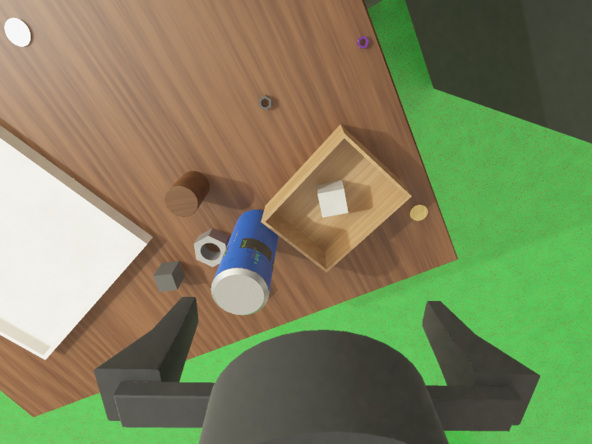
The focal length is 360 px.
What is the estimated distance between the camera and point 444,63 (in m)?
1.03

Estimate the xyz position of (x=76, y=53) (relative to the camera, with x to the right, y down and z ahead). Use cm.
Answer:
(-22.2, -17.1, 36.2)

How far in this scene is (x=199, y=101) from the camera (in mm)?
379

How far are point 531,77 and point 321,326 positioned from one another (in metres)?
1.36

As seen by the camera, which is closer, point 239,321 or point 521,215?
point 239,321

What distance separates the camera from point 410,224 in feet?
1.43

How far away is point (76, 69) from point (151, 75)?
7.7 centimetres

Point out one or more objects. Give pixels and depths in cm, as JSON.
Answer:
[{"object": "cube", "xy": [332, 198], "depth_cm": 38.9}, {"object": "tray", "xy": [361, 197], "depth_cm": 41.8}, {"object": "can", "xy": [246, 266], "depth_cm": 31.8}, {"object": "nut", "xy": [270, 102], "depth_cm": 37.1}, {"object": "coin", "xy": [418, 212], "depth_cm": 42.5}, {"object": "cylinder", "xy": [187, 194], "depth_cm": 37.2}]

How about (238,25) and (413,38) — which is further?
(413,38)

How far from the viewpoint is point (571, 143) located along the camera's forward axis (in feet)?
4.29

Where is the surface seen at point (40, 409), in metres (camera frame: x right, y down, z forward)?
(-0.436, 0.321, 0.612)

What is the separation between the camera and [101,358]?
55.3 cm

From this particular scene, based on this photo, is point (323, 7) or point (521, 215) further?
point (521, 215)

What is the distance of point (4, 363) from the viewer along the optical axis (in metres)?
0.56

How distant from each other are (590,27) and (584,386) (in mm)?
2097

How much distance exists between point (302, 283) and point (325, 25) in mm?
302

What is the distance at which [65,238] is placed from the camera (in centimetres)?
45.6

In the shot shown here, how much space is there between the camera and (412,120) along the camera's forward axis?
4.230ft
